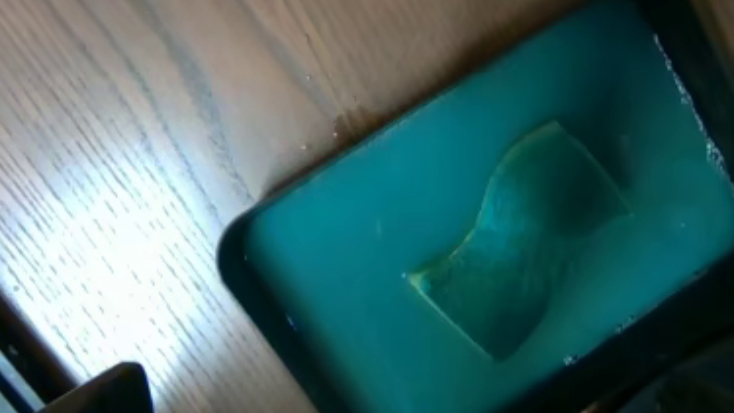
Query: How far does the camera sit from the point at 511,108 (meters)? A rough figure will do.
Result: 0.35
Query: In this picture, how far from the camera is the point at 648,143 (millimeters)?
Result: 354
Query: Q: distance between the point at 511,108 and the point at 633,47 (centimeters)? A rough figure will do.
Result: 8
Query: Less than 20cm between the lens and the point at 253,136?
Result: no
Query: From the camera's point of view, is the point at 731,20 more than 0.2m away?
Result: yes
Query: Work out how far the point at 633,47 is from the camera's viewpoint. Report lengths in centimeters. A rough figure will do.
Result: 34
